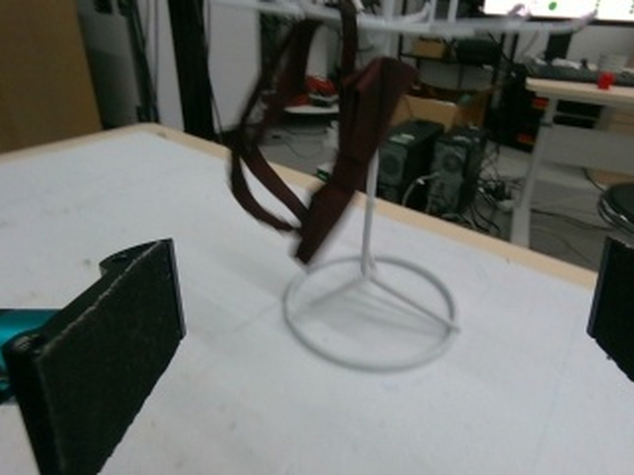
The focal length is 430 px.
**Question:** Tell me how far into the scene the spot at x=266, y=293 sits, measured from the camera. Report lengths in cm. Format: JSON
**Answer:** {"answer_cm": 35.2}

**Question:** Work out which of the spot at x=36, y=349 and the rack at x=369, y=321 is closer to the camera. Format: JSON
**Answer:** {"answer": "spot at x=36, y=349"}

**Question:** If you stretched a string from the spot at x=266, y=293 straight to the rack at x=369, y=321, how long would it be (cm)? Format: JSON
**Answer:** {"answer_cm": 8.7}

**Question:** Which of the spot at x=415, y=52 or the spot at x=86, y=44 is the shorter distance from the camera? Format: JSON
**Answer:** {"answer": "spot at x=86, y=44"}

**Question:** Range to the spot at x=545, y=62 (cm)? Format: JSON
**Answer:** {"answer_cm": 137.1}

